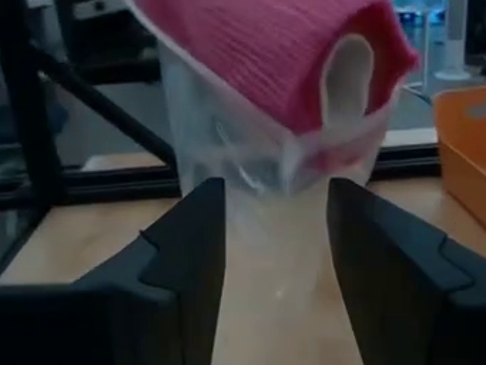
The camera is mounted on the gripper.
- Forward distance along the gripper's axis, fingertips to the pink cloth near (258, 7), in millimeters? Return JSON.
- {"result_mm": 23}
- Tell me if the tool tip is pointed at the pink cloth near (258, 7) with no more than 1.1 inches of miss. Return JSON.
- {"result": false}
